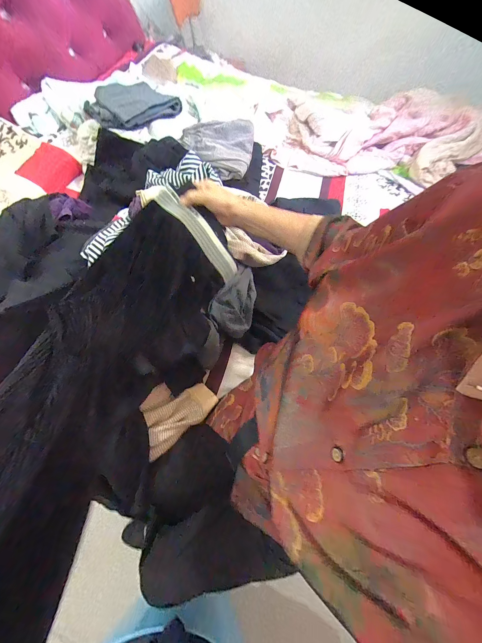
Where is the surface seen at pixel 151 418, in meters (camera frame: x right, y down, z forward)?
(-0.178, 0.193, 0.488)

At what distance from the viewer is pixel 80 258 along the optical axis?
60.5 cm

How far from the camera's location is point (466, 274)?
0.16 metres

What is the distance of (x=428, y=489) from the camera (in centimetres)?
15.6

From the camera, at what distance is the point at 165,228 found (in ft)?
1.46

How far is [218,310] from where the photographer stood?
56.3cm

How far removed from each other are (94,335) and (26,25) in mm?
1551

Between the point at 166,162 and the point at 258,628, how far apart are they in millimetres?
1647

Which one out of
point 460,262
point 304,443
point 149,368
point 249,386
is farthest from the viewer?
point 249,386

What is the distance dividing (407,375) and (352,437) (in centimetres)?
6.7

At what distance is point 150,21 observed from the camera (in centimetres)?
156.5

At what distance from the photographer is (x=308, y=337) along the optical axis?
25.2 centimetres

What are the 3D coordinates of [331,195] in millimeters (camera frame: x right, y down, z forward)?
(342, -472, 916)

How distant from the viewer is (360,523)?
201 millimetres

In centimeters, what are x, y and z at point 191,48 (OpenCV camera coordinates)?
(-34.2, -187.9, 167.7)

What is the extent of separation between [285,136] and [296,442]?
3.977 ft

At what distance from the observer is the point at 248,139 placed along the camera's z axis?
2.594ft

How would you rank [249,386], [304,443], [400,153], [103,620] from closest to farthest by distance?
[304,443] → [249,386] → [103,620] → [400,153]

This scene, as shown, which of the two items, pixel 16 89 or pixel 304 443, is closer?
pixel 304 443

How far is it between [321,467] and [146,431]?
38.0cm

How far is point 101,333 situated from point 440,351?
1.367 feet

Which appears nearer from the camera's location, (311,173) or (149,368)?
(149,368)
